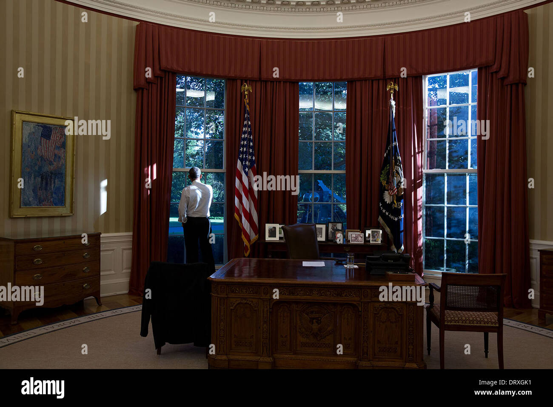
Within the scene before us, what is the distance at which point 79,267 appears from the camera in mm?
5160

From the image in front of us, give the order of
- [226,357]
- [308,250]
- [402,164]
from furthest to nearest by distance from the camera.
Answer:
1. [402,164]
2. [308,250]
3. [226,357]

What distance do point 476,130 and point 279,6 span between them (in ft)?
11.1

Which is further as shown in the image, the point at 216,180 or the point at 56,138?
the point at 216,180

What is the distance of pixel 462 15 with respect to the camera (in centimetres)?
608

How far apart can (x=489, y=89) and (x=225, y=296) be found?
454 centimetres

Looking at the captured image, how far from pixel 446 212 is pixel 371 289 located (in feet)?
11.3

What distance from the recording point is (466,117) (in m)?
6.23

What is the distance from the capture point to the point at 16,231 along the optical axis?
16.8 ft

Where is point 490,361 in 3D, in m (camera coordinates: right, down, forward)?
(1.82, 1.34, 3.77)

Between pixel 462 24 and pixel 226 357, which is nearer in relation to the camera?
pixel 226 357

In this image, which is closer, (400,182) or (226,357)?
(226,357)

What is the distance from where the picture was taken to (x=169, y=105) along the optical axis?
6.29 meters

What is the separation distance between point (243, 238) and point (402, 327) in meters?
3.23

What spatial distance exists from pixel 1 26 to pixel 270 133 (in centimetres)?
355

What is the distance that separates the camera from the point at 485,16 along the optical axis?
233 inches

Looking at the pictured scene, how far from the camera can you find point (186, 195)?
19.1 feet

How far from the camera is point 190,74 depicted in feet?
21.1

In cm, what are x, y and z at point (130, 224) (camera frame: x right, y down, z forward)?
(-204, 30, 621)

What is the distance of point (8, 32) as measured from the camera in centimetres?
506

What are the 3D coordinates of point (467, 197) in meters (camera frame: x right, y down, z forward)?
(2.67, -0.09, 6.21)

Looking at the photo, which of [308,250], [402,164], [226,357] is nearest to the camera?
[226,357]
